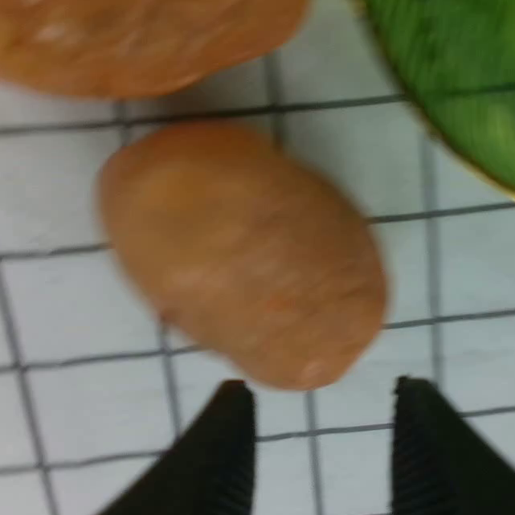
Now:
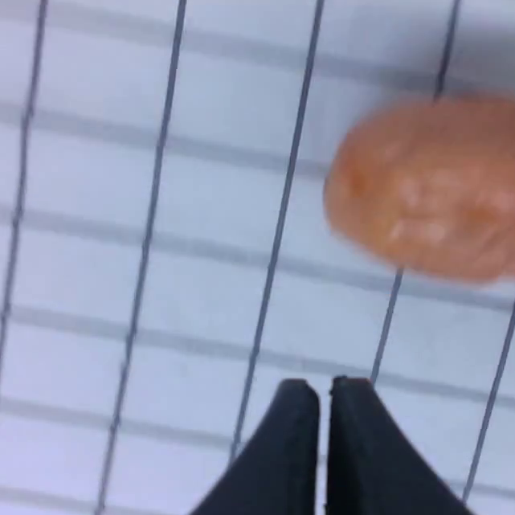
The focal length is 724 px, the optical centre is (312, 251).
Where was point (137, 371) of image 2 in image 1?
out of view
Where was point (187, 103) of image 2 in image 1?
out of view
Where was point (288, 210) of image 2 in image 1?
out of view
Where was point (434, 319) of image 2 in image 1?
hidden
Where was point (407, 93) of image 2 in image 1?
out of view
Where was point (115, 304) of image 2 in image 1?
out of view
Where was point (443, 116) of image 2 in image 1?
out of view
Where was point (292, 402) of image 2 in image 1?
on the gripper
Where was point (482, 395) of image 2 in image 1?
hidden
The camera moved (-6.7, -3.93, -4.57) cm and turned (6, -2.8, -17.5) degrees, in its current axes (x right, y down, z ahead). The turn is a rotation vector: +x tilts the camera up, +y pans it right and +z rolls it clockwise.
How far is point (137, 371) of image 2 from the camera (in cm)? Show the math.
Same point in image 1: out of view, so can't triangulate
Depth by eye ~ 27.6 cm
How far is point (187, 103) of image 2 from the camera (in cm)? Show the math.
Same point in image 1: out of view, so can't triangulate
Depth by eye ~ 25.5 cm
